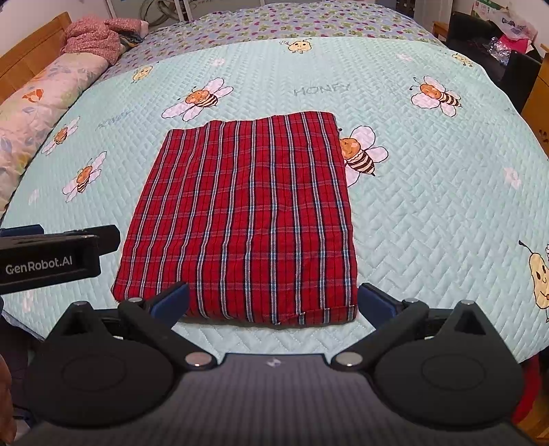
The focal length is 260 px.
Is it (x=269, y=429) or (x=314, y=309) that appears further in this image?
(x=314, y=309)

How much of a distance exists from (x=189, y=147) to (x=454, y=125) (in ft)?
1.683

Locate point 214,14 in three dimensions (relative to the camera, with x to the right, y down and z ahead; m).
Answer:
(-0.363, -1.215, 1.078)

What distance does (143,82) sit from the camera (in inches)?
26.15

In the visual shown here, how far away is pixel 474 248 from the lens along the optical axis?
0.278 meters

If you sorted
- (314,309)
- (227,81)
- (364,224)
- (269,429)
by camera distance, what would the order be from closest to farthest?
(269,429) < (314,309) < (364,224) < (227,81)

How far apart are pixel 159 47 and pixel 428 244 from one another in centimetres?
126.6

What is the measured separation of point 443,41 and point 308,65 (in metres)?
1.596

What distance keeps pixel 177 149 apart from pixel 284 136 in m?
0.178

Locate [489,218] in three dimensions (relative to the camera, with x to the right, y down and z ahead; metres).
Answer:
(0.328, -0.010, 0.296)

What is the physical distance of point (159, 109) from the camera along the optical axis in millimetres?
543

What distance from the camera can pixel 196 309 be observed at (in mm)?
252

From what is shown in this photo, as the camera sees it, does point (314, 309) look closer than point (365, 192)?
Yes

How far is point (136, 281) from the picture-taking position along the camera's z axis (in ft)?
0.892

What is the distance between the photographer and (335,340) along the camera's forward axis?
25.0cm

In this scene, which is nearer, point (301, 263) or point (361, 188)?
point (301, 263)

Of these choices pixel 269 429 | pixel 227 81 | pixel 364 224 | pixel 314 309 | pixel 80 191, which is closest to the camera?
pixel 269 429

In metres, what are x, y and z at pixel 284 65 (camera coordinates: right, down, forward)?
(0.018, -0.421, 0.583)

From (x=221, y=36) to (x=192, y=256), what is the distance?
0.954 meters

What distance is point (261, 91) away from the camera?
51.8 centimetres

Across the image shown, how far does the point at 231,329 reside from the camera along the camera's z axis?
0.883ft

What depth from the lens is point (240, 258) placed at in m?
0.264

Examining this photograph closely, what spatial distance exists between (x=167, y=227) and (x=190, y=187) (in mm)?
64
